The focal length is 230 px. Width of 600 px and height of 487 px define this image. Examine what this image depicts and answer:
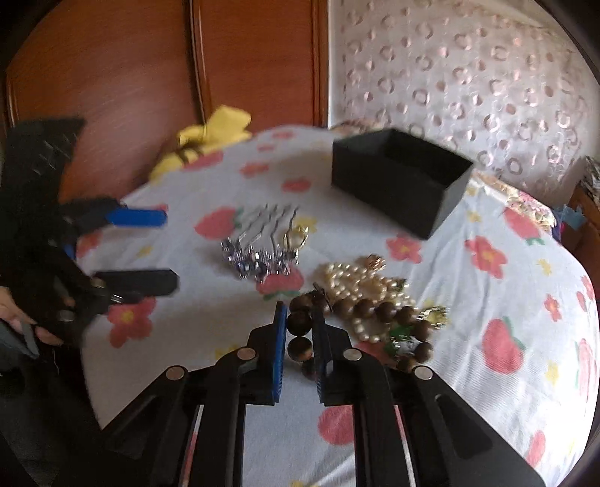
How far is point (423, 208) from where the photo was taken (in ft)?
0.58

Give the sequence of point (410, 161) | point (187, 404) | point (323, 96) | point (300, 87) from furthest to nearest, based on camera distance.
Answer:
point (323, 96), point (300, 87), point (410, 161), point (187, 404)

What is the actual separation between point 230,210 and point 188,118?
734mm

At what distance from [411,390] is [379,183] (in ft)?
0.61

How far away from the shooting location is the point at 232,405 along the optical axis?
0.176ft

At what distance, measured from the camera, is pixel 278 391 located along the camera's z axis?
0.07 meters

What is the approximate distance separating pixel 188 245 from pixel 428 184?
21.8 cm

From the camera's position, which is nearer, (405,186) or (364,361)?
(364,361)

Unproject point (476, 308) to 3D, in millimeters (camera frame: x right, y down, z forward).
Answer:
(141, 44, 140)

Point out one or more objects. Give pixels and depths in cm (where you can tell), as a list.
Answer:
- wooden headboard (149, 75)
- open black box (398, 176): 18.1 cm
- gold ring (296, 236)
- yellow plush toy (209, 131): 58.3 cm
- pearl necklace (356, 279)
- brown wooden bead bracelet (379, 309)

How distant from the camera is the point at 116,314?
145mm

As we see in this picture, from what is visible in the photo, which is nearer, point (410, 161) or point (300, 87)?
point (410, 161)

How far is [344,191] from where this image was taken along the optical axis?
24.7cm

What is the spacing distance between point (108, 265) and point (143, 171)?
0.67m

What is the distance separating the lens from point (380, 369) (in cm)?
7.0

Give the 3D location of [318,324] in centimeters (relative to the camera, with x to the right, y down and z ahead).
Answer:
(0.8, 3.2, 9.9)

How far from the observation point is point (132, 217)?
0.17 metres

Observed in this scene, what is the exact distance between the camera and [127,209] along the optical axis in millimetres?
164
